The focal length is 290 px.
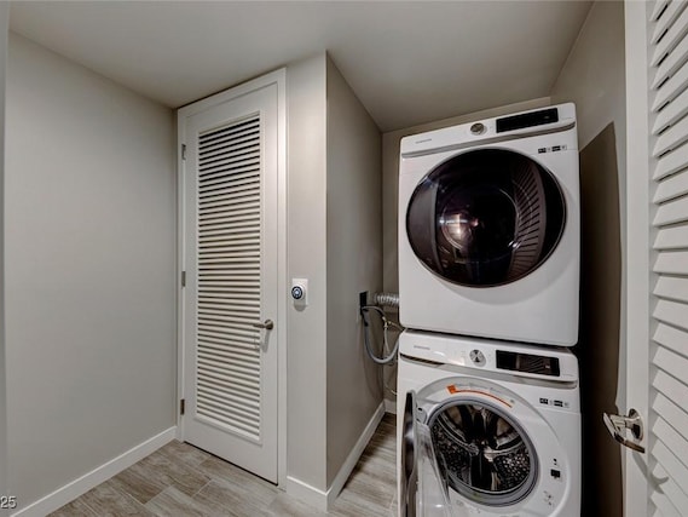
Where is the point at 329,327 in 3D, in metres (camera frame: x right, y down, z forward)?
(-0.08, 0.36, 1.49)

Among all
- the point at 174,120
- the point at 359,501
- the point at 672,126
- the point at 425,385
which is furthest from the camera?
the point at 174,120

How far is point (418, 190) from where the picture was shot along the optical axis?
1.31m

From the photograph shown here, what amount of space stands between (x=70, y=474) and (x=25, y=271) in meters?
1.07

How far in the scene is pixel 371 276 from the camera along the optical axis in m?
2.16

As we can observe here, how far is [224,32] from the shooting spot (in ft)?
4.37

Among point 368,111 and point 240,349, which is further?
point 368,111

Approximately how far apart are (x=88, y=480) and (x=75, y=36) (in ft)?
7.41

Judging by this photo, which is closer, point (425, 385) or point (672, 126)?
point (672, 126)

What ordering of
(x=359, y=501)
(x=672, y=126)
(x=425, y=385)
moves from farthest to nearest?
(x=359, y=501) > (x=425, y=385) > (x=672, y=126)

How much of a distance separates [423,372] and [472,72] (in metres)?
1.68

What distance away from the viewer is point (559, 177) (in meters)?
1.09

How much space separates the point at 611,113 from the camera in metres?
1.11

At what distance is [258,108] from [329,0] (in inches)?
26.1

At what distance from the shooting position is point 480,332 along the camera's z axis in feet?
3.87

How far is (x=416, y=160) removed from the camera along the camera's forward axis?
4.34 ft

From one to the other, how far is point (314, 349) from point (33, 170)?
63.9 inches

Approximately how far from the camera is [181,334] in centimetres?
196

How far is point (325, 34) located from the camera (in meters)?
1.38

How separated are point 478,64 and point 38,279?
254cm

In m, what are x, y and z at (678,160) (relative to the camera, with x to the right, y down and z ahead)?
(0.65, -0.19, 0.58)

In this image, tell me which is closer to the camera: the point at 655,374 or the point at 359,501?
the point at 655,374

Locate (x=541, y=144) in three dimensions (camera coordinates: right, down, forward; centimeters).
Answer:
(74, -43, 111)
